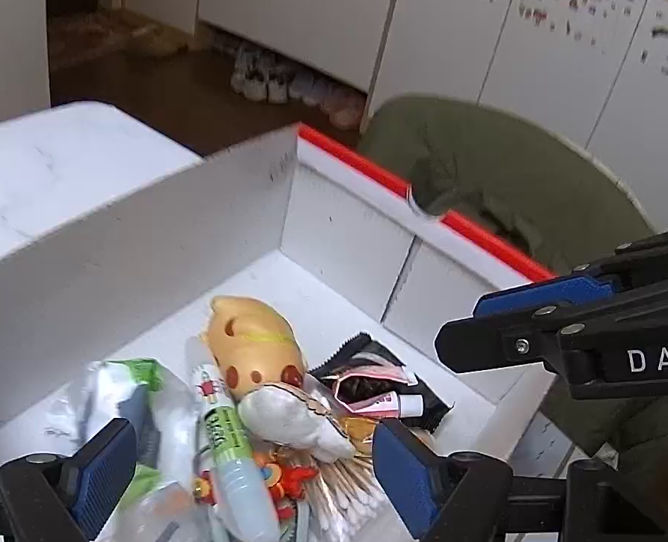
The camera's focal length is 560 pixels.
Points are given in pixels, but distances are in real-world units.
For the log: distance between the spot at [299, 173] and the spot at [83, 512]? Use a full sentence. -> The distance from the spot at [299, 173] to the spot at [83, 512] is 31.2cm.
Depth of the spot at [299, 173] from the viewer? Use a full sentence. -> The camera sees the spot at [299, 173] at a depth of 38.0cm.
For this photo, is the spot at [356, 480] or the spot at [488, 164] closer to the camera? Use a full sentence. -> Looking at the spot at [356, 480] and the spot at [488, 164], what sits nearer the lens is the spot at [356, 480].
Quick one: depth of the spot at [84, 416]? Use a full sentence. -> The spot at [84, 416] lies at roughly 25.2cm from the camera.
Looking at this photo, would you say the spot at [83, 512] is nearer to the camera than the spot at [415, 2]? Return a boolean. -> True
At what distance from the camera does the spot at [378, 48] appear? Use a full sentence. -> The spot at [378, 48] sits 198.6cm from the camera.
